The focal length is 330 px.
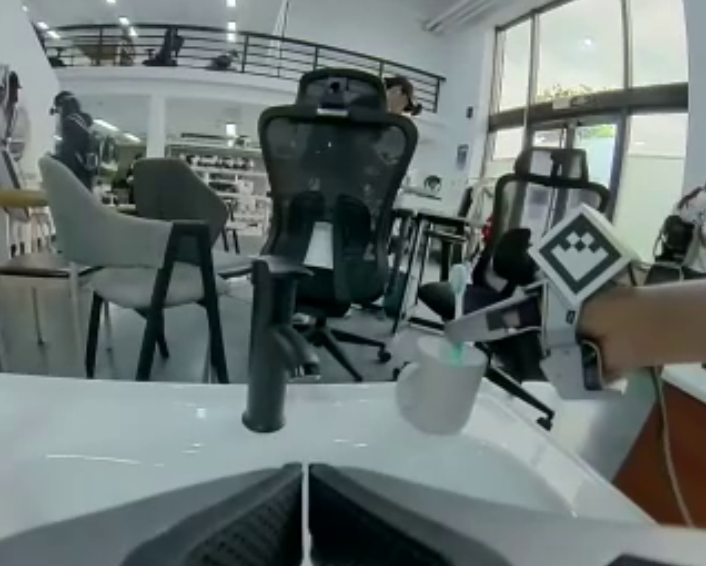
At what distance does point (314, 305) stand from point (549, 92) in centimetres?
509.5

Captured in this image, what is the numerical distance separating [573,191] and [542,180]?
5.78 inches

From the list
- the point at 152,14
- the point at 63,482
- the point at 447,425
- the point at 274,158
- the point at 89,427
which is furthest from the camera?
the point at 152,14

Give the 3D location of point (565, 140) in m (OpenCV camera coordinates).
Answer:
(2.882, -1.892, 4.079)

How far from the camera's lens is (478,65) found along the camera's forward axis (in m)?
5.105

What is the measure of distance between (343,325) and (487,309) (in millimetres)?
1708

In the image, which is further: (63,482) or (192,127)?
(192,127)

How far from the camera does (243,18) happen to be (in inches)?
197.16

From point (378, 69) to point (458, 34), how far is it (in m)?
1.666

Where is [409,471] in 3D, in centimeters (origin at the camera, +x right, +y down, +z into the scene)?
(5.9, 18.0, 29.8)

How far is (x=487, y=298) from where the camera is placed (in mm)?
1416

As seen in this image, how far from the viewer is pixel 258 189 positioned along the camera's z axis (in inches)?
207.76

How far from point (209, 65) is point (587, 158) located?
5.988m

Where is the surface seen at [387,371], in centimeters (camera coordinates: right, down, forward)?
(16.5, 41.1, 153.5)

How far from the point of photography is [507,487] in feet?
0.965

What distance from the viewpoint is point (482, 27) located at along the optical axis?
494.0 cm

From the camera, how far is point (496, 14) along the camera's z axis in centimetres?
468.5

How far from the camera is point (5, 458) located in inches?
6.87

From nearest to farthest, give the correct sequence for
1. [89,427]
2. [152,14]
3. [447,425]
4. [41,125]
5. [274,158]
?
[89,427]
[447,425]
[274,158]
[41,125]
[152,14]

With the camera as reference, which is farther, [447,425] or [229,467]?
[447,425]

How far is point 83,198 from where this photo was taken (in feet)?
1.990

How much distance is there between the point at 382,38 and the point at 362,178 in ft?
20.067

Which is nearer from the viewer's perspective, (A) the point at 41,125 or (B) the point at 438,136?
(A) the point at 41,125
